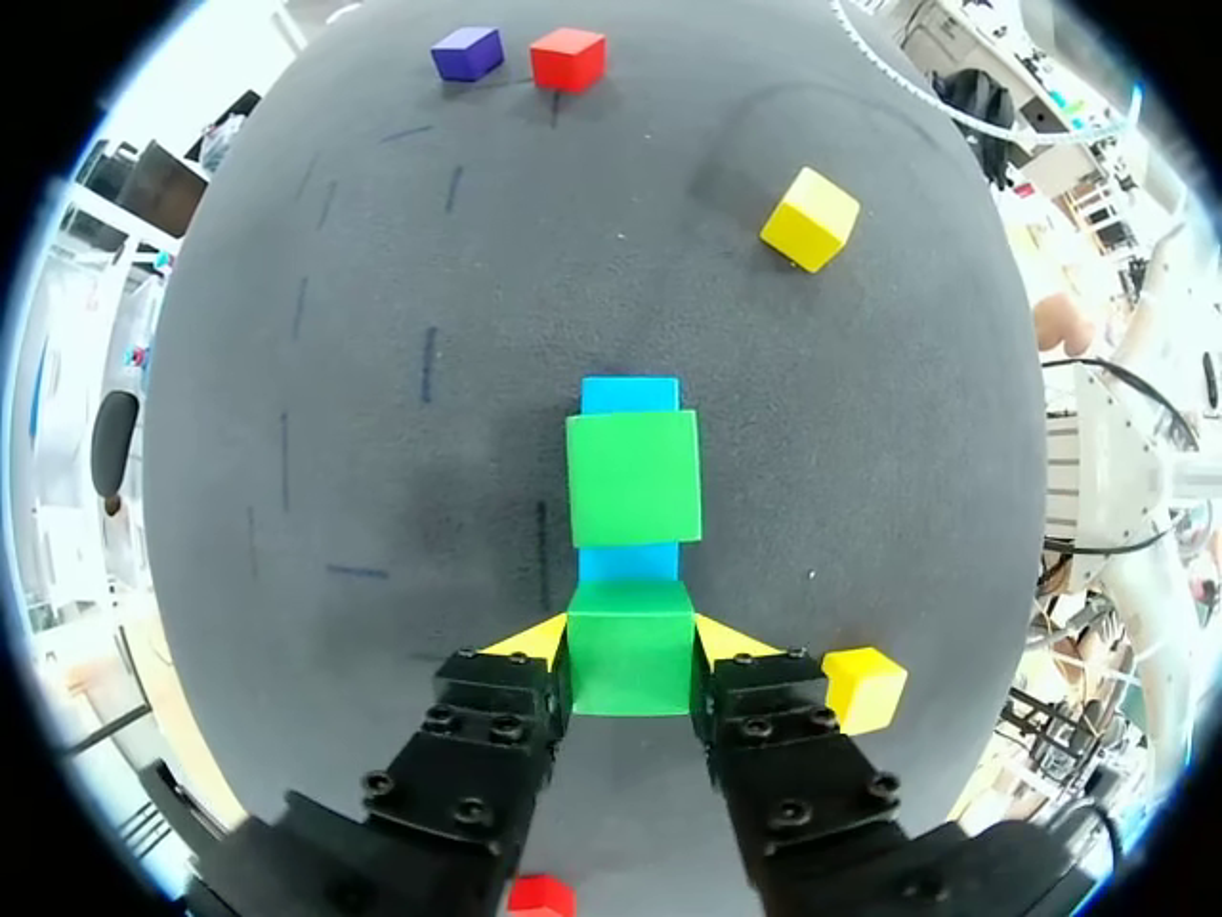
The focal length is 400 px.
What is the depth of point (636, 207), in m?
0.150
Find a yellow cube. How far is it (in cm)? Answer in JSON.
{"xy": [808, 228], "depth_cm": 12.9}
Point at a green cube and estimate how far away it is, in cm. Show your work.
Location: (634, 463)
Edges: (630, 414), (637, 544)
Size in the image = sqrt((637 - 630)^2 + (544 - 414)^2) = 130 px
Physical size: about 2.9 cm
Distance from the camera = focal length * physical size / size in the image = 400 * 2.9 / 130 = 8.9 cm
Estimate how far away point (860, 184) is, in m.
0.158
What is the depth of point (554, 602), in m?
0.148
